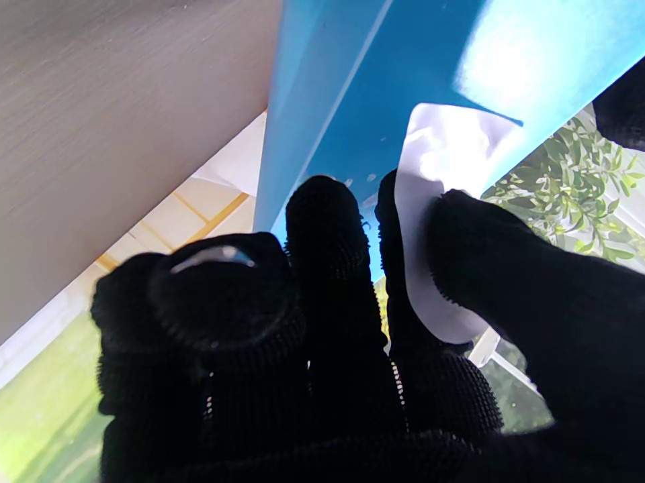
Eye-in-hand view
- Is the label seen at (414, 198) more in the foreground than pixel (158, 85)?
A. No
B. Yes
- B.
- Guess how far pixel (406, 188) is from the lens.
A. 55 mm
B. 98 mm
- B.
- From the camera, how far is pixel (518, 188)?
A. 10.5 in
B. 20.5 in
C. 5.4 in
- B.
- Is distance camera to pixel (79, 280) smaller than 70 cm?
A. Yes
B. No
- A.
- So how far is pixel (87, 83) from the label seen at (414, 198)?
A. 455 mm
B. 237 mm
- B.
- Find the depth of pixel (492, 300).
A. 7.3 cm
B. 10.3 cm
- A.
